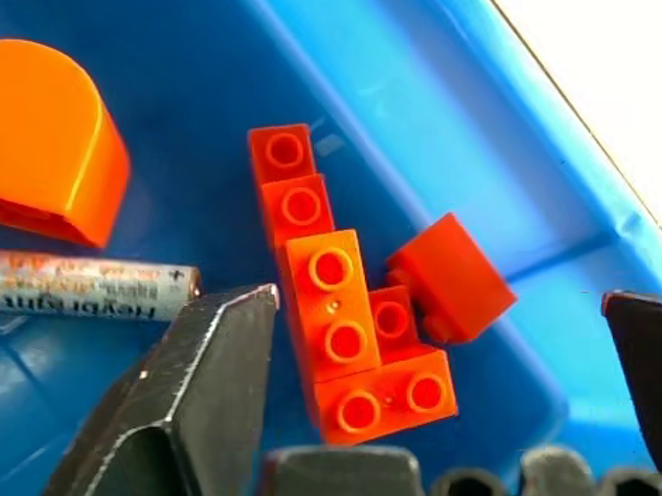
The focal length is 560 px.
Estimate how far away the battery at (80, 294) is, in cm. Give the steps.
Physical size ≈ 1.5 cm
Edges: (79, 315), (83, 258)
Size in pixels = √((83 - 79)² + (315 - 258)²) = 57 px
Depth = focal length · physical size / size in pixels = 560 · 1.5 / 57 = 14.7 cm
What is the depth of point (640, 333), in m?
0.091
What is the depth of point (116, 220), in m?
0.148
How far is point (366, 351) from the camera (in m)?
0.122
